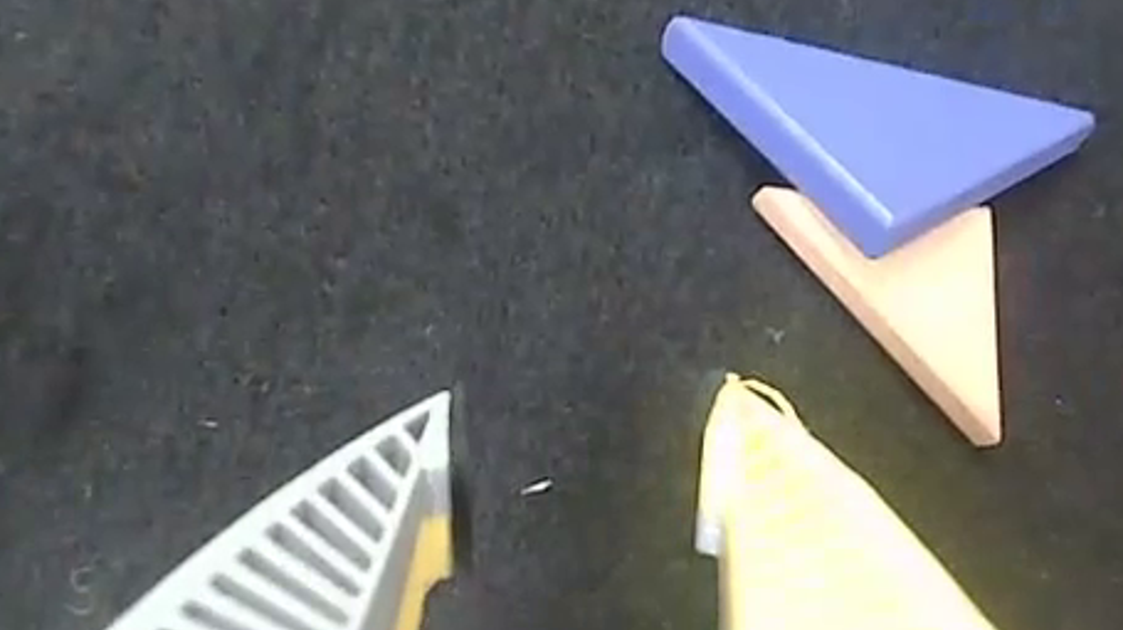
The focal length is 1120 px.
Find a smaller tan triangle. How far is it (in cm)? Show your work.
Position in the image: (907, 310)
Edges: (864, 330), (991, 213)
Size in pixels = sqrt((991 - 864)^2 + (330 - 213)^2) = 173 px
True size: about 2.7 cm
Depth = focal length * true size / size in pixels = 1120 * 2.7 / 173 = 17.5 cm
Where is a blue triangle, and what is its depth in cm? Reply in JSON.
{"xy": [882, 124], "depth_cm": 16.8}
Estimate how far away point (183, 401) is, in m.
0.16
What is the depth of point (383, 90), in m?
0.17
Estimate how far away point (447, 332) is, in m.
0.17
